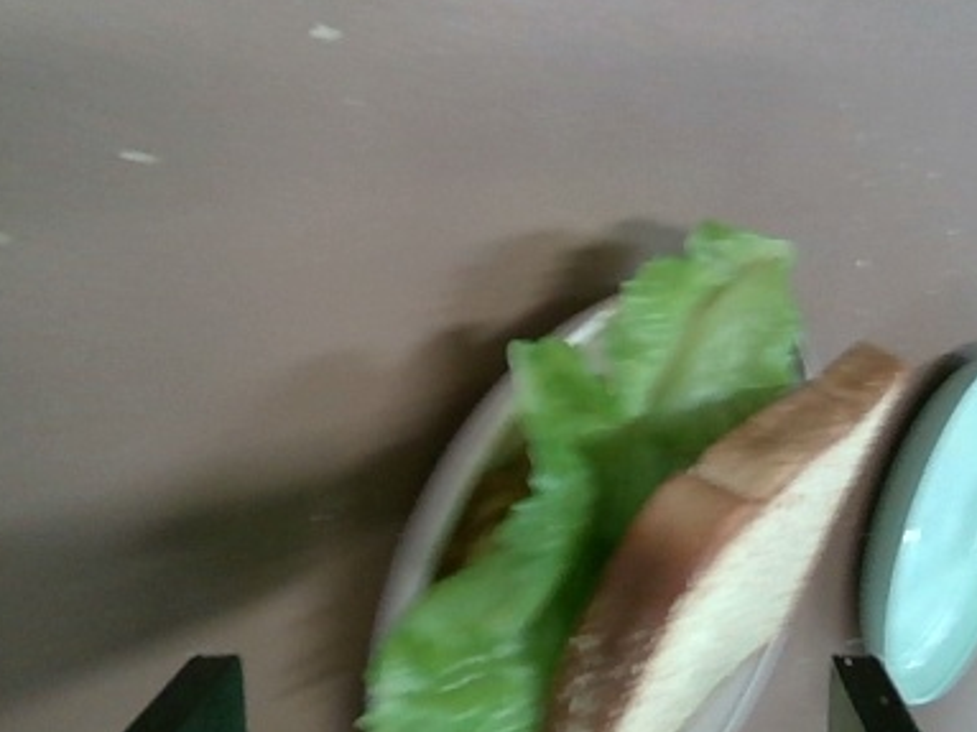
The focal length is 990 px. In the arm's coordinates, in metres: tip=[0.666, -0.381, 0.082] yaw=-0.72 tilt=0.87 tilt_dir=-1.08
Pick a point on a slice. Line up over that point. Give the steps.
Slice: at (705, 577)
Spot straight below the gripper: (250, 485)
Error right in the image ≈ 0.063 m
Error up in the image ≈ -0.022 m
Image right, in the arm's axes = (cos(yaw), sin(yaw)) = (cos(-0.72), sin(-0.72)) = (0.752, -0.659)
Image up, in the arm's axes = (-sin(yaw), cos(yaw)) = (0.659, 0.752)
Move = error right × image right + error up × image up = 0.063 × (0.752, -0.659) + (-0.022) × (0.659, 0.752) = (0.033, -0.058) m
Goal = tip + move = (0.666, -0.381) + (0.033, -0.058) = (0.699, -0.439) m
Distance to move = √(0.033² + (-0.058)²) = 0.067 m
Already lined up (within 0.02 m)? 0.067 ≥ 0.02, so no
